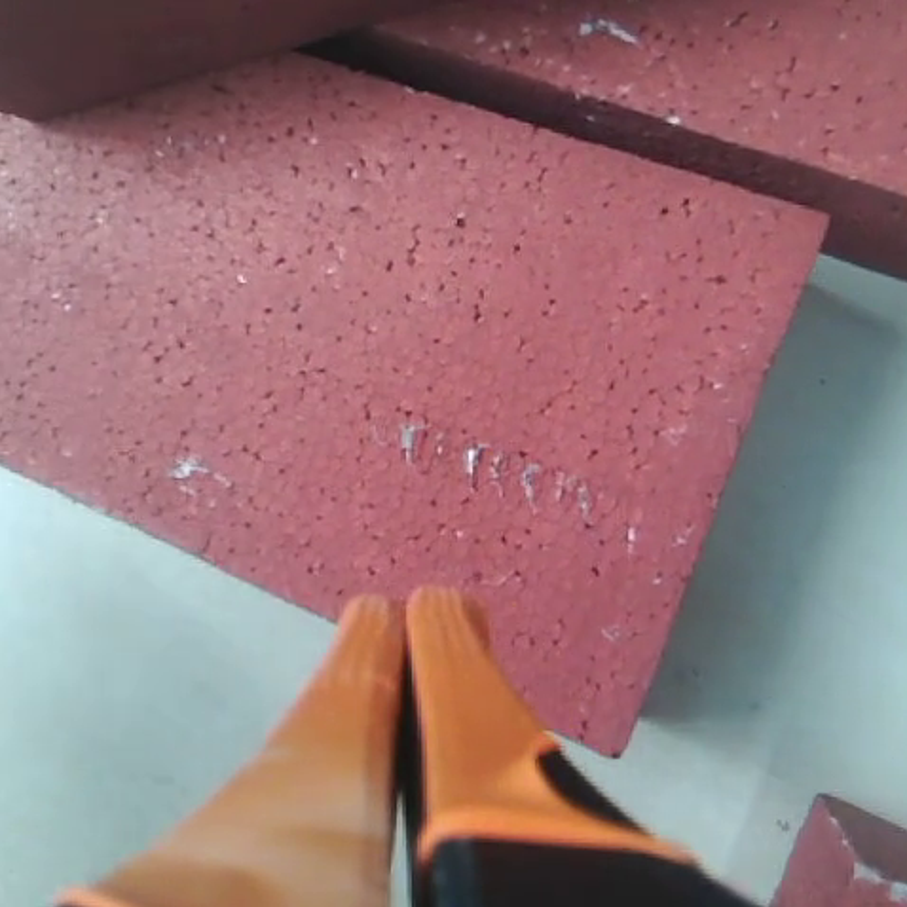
From the lens, the faint whitish stamp seen at x=503, y=473 is about 19.5 cm away.
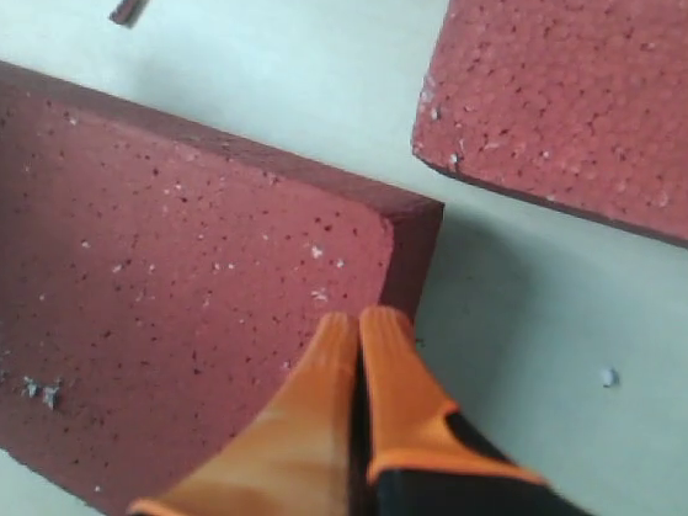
From the lens, the small red chip is about 26.4 cm away.
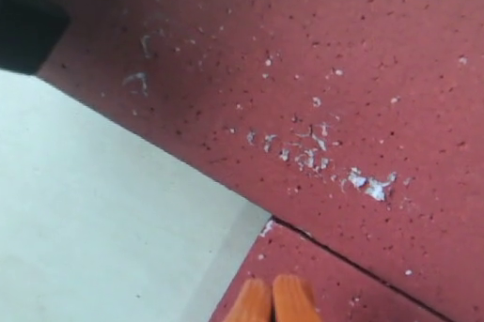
From the lens, the middle-row brick seen at x=400, y=107 is about 16.2 cm away.
